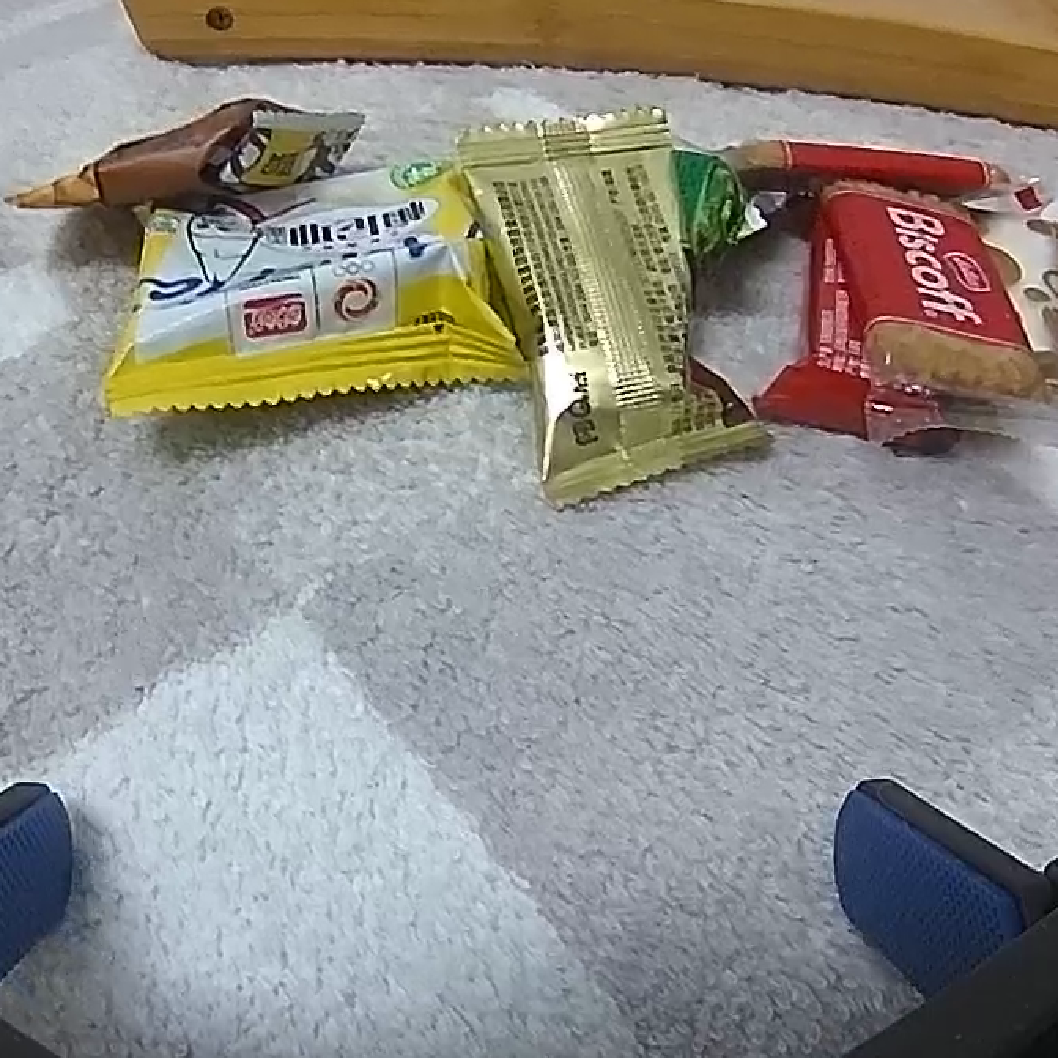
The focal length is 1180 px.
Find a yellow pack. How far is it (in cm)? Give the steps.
Location: (367, 277)
Edges: (132, 302), (488, 269)
Apparent size = sqrt((488 - 132)^2 + (302 - 269)^2) = 358 px
Actual size: about 6.2 cm
Depth = focal length * actual size / apparent size = 1180 * 6.2 / 358 = 20.4 cm
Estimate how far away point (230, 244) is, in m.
0.211
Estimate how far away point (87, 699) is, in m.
0.166
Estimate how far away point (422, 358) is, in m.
0.202
